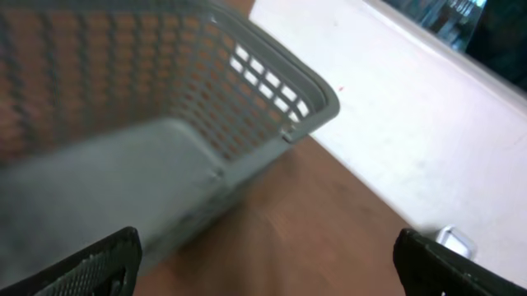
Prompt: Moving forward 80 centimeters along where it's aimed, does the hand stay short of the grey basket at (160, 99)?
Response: nope

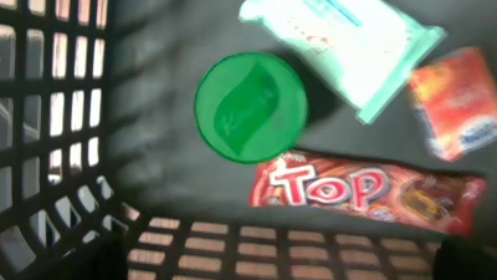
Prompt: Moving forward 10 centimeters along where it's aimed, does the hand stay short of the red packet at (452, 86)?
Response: yep

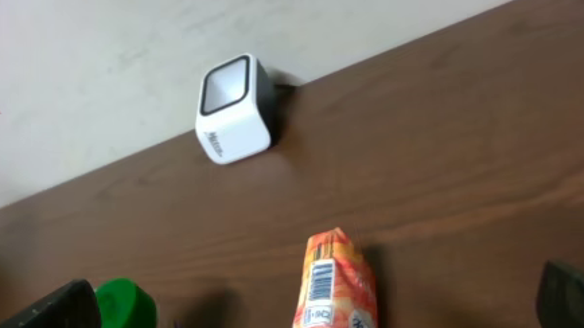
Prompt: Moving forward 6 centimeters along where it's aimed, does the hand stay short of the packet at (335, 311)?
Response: yep

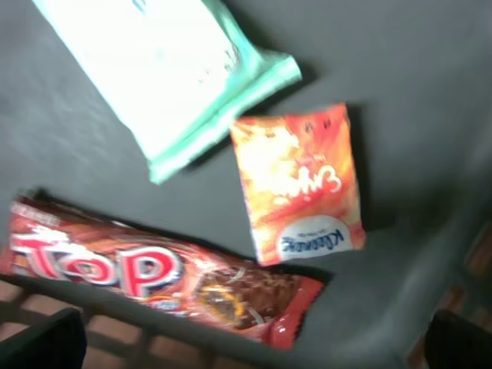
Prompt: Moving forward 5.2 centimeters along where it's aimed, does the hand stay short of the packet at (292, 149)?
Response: yep

